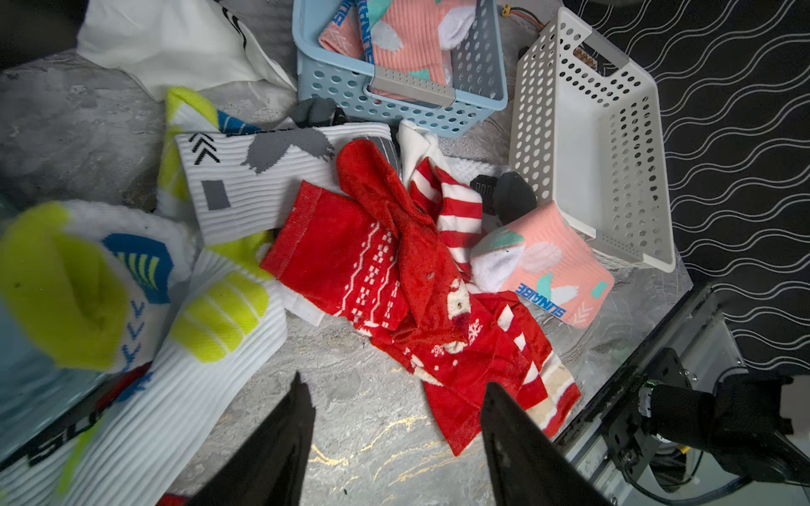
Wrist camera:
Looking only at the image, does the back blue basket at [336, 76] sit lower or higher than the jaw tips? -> higher
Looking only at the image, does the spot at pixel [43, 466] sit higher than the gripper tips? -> no
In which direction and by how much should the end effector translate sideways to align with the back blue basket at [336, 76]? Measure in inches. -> left: 2.2
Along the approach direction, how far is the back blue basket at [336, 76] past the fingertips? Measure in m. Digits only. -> 0.222
